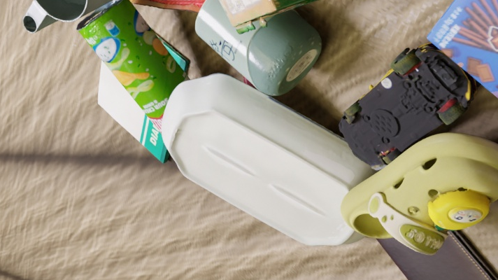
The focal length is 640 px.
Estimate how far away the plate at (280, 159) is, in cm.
69.1
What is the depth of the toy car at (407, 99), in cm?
58.0
